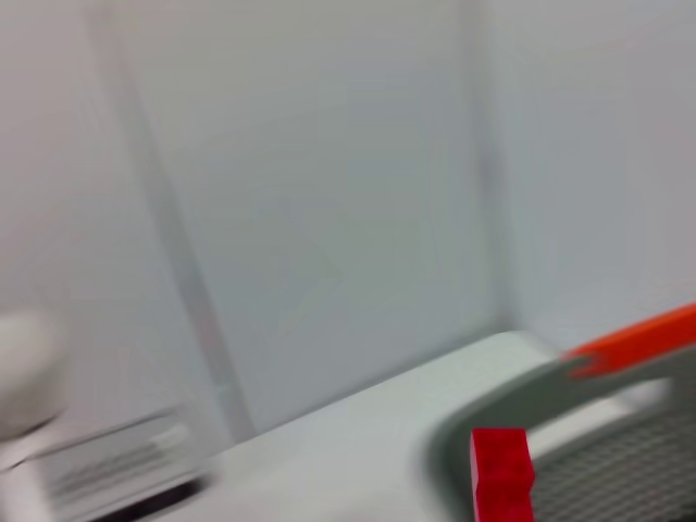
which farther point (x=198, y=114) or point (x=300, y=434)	point (x=300, y=434)
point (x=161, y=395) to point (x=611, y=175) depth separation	15.2cm
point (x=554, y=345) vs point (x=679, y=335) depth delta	30.2cm
